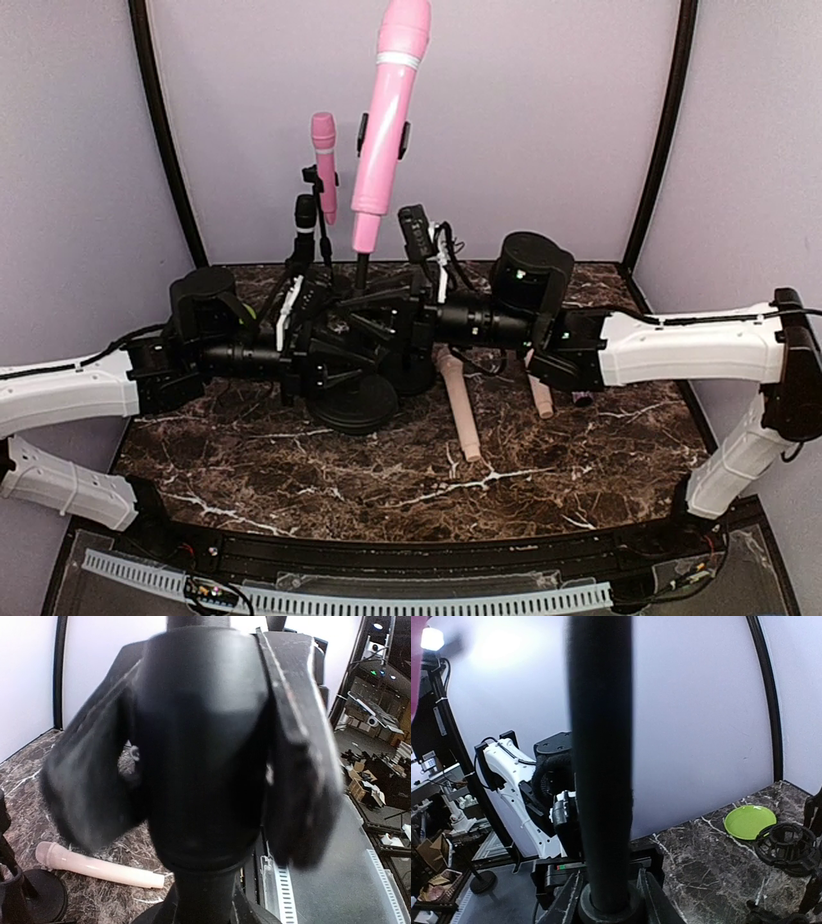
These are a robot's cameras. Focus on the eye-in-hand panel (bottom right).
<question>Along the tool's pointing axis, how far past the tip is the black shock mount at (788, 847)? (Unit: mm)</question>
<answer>85 millimeters in the pointing direction.</answer>
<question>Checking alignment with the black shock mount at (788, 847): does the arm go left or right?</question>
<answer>Hmm, right.</answer>
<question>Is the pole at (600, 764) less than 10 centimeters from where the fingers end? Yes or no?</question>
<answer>Yes.</answer>
